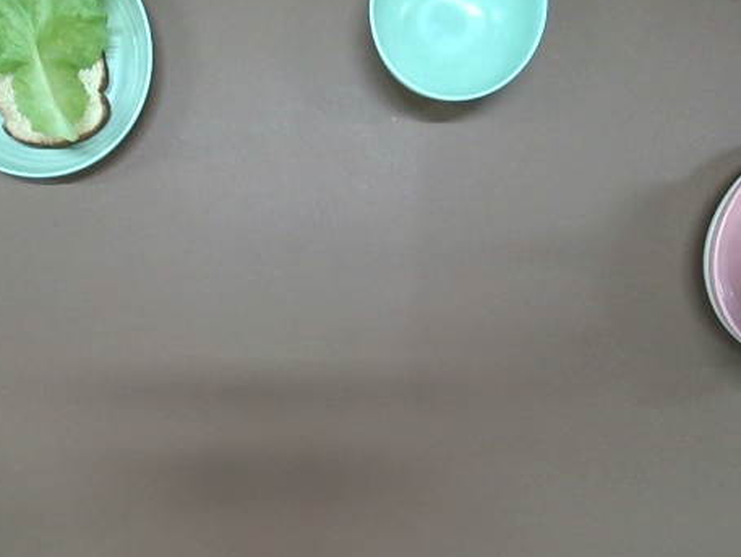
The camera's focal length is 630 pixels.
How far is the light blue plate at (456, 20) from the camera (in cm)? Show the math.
Actual size ≈ 13.0 cm
Opposite edges: (372, 27), (543, 27)
Size in the image = 543 - 372 = 171 px
Distance = focal length * actual size / size in the image = 630 * 13.0 / 171 = 47.9 cm
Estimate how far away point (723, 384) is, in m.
0.57
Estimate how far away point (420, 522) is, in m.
0.60
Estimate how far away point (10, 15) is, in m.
0.50
